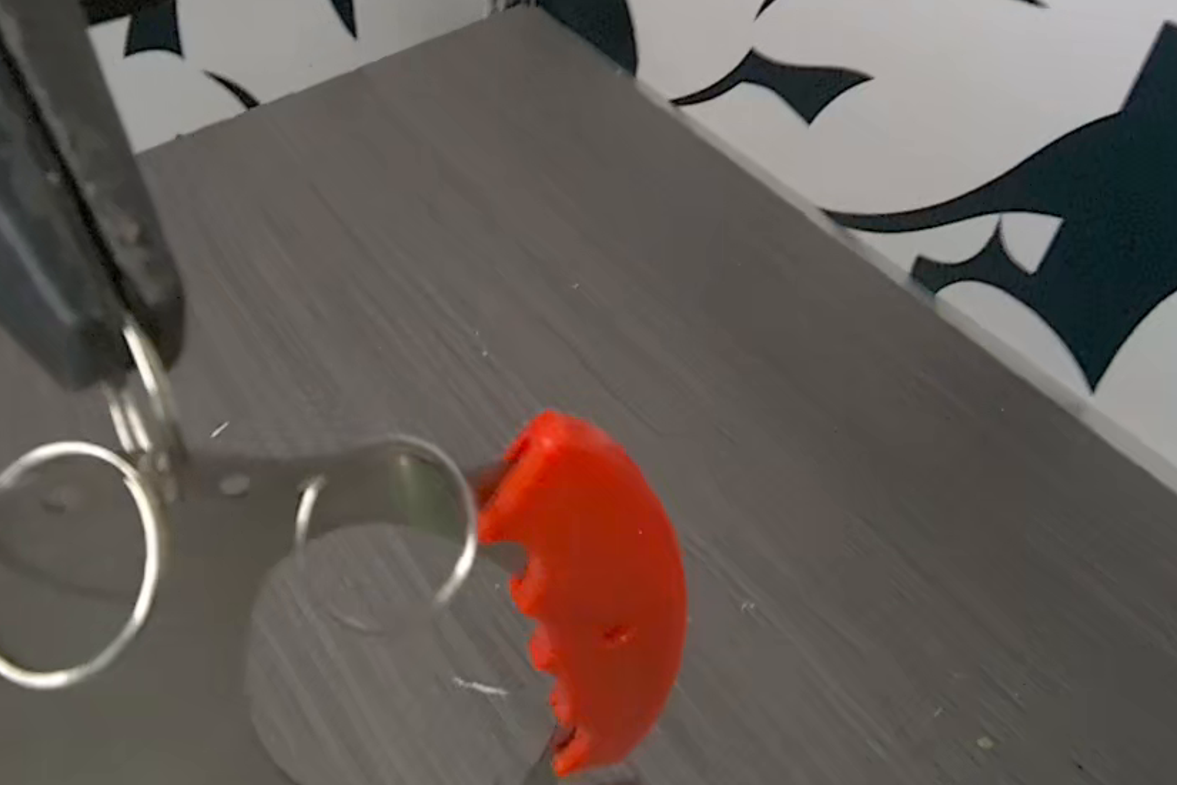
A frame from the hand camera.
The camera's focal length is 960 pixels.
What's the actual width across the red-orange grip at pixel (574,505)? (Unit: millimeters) Roughly 26 mm
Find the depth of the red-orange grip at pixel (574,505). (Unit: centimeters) Roughly 13.4 cm
